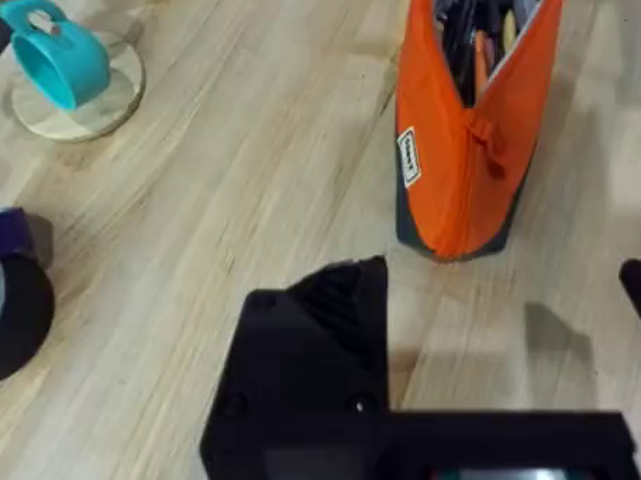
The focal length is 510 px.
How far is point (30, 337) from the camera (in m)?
0.336
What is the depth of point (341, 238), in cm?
37.0
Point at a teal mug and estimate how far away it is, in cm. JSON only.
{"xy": [62, 57], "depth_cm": 32.3}
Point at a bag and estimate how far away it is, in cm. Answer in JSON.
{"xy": [464, 147], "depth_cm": 28.9}
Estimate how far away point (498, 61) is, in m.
0.369
